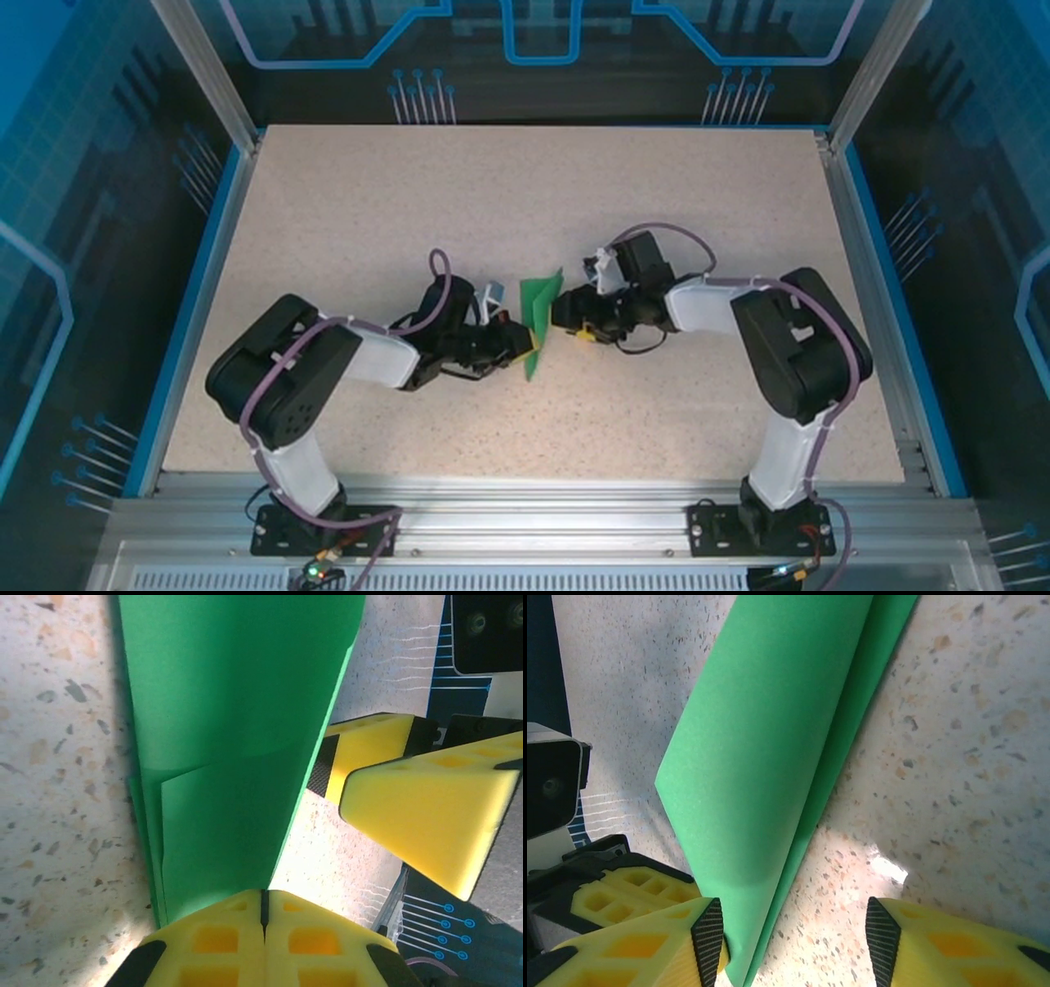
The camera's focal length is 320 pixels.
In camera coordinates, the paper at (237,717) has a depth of 9.3 centimeters.
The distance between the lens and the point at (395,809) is 8.7 centimeters.
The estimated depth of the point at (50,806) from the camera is 6.7 centimeters.
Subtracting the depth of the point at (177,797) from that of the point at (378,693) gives 17.7 centimeters.
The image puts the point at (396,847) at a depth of 8.8 centimeters.
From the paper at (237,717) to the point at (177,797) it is 2.9 centimeters.
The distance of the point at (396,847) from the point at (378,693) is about 21.3 centimeters.
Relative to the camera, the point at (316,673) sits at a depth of 8.8 centimeters.
